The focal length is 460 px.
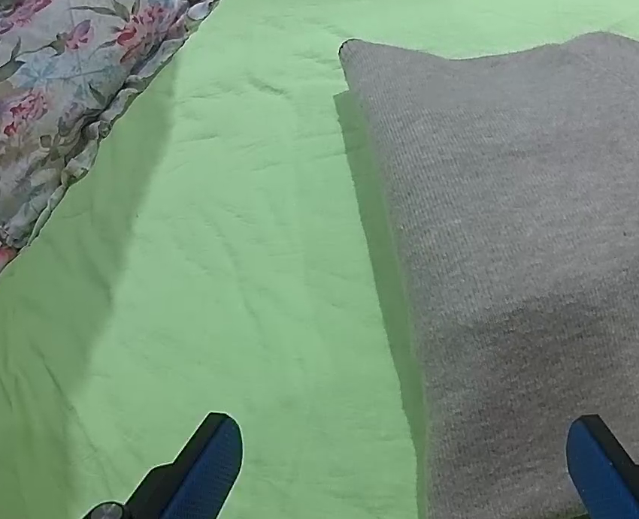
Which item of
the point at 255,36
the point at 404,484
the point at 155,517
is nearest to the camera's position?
the point at 155,517

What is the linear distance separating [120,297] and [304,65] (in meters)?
0.253

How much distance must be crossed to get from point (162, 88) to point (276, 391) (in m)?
0.369

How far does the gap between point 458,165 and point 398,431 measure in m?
0.128

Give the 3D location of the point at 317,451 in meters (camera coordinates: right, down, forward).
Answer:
(-0.003, 0.092, 0.209)

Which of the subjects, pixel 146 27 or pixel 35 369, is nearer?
pixel 35 369

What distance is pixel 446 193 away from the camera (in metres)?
0.198

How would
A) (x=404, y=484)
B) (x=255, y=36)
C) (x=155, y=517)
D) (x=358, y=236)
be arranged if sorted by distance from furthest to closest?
(x=255, y=36)
(x=358, y=236)
(x=404, y=484)
(x=155, y=517)

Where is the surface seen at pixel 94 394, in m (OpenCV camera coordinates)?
(-0.153, 0.085, 0.272)

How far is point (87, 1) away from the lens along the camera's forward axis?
42.5 cm

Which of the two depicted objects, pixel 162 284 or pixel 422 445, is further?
pixel 162 284

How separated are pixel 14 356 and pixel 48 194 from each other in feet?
0.594

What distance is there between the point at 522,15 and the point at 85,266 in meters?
0.439

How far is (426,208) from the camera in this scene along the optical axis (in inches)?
7.82

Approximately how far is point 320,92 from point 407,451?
0.293m

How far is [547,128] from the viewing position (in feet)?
0.688

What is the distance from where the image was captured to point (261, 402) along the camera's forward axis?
23.5 centimetres

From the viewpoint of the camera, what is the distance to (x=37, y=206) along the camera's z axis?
0.417 m

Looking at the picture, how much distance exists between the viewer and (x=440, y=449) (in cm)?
16.3

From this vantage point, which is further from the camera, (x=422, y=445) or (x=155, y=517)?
(x=422, y=445)

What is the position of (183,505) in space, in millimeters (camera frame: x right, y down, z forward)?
(-30, 49, 83)

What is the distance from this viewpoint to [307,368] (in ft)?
0.778

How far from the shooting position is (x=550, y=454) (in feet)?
0.486
